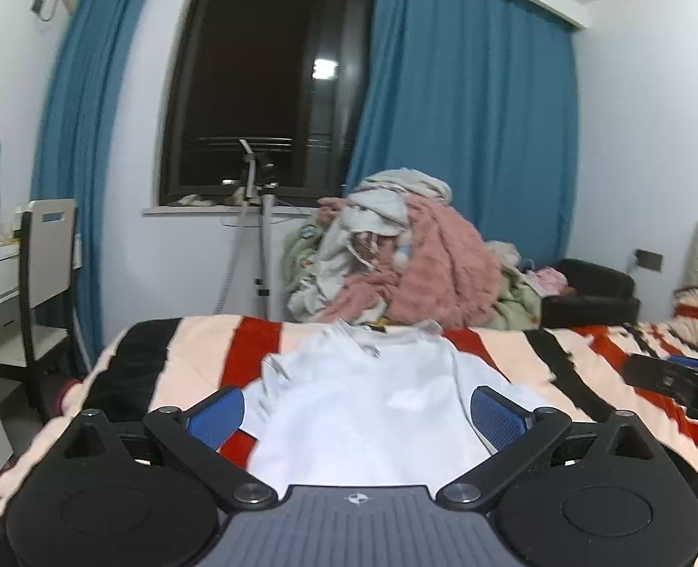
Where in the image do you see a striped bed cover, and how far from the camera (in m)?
(571, 367), 0.63 metres
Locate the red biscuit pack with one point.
no red biscuit pack visible
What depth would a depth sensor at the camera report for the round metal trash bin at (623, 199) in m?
no round metal trash bin in this image
